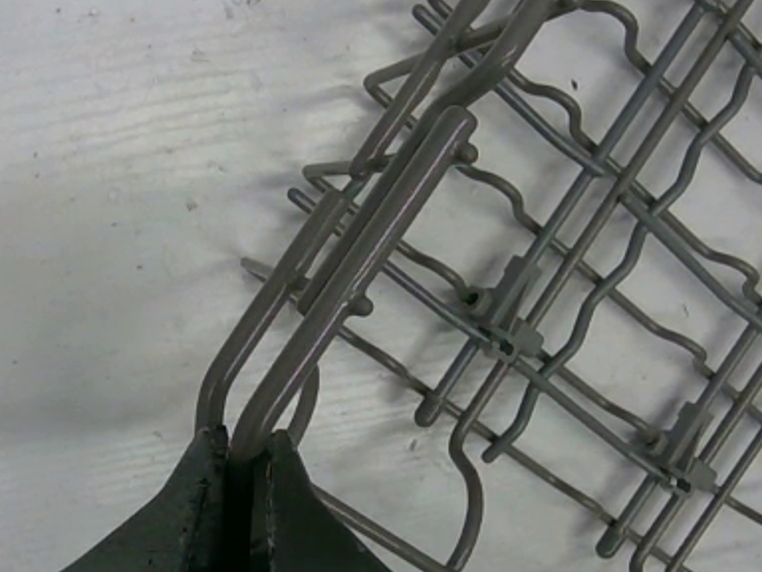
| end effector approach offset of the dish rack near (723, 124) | 125 millimetres. |
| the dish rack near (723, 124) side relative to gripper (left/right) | Right. |
